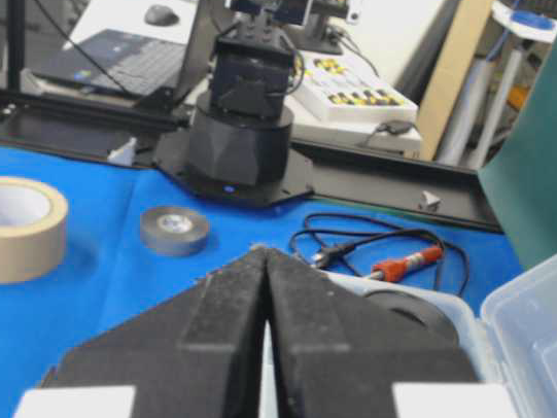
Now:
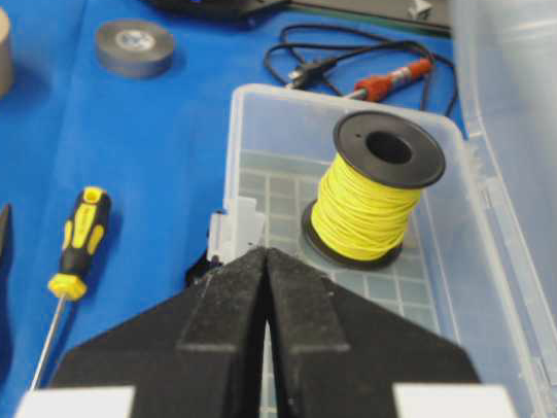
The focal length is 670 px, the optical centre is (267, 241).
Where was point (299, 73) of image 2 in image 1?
[321, 255]
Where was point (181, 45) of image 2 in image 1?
[215, 229]
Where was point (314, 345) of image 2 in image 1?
on the gripper
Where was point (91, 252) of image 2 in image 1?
hidden
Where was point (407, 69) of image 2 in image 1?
[420, 254]
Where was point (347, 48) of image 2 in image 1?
[365, 235]
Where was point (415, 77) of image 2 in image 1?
[428, 262]
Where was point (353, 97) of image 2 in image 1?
[371, 278]
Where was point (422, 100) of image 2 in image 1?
[435, 282]
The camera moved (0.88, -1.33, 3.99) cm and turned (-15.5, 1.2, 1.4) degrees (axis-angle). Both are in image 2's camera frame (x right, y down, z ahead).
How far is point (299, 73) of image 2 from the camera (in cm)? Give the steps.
In image 1: (321, 255)
Lens distortion: small
Corrected for the turn = (321, 255) rotated by (15.5, -1.2, -1.4) degrees = (306, 69)
Shift in x = 306 - 299 = 7 px, too small to triangulate
Estimated depth ≈ 61.4 cm
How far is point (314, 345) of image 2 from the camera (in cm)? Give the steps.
In image 1: it moves with the camera, so can't triangulate
Estimated depth ≈ 10.1 cm
